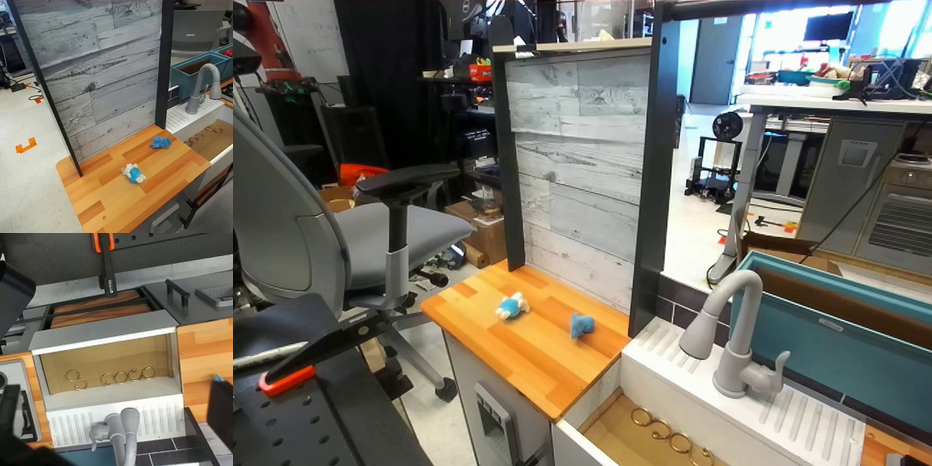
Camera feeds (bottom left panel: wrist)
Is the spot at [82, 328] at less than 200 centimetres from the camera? yes
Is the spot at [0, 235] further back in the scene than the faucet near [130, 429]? no
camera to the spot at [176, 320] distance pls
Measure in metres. 0.854
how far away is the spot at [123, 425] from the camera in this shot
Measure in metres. 0.836
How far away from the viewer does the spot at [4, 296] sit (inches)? 10.9
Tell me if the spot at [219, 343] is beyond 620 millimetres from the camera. yes
